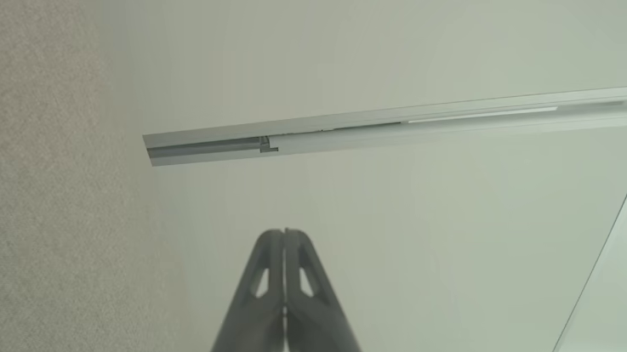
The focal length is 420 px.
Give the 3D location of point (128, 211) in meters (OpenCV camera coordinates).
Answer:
(-0.153, 0.029, 0.338)

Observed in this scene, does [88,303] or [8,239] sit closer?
[8,239]

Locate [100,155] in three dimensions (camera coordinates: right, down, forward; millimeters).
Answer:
(-158, -16, 302)

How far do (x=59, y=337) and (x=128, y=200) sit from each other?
0.142 metres

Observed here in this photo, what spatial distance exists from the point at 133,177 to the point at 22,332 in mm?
187

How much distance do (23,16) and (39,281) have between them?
148mm

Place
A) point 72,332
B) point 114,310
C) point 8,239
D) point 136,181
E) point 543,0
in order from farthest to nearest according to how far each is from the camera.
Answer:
point 543,0
point 136,181
point 114,310
point 72,332
point 8,239

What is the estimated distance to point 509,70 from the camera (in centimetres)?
67.6

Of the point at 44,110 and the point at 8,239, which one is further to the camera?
the point at 44,110

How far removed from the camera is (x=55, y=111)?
0.248m

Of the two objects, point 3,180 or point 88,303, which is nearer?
point 3,180

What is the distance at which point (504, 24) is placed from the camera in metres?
0.642

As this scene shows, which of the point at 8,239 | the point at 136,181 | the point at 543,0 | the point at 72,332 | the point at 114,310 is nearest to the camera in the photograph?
the point at 8,239

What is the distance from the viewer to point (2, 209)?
19.1cm

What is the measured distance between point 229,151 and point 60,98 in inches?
18.26

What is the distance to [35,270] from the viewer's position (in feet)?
0.685

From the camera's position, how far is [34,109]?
0.747 ft

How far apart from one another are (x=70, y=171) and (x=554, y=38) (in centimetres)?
68.7

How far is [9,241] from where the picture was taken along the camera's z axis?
192mm

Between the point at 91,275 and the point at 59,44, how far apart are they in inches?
5.98

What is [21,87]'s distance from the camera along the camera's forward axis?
218 mm

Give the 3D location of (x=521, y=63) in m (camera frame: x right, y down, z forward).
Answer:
(0.324, -0.174, 0.672)

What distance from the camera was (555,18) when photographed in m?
0.641
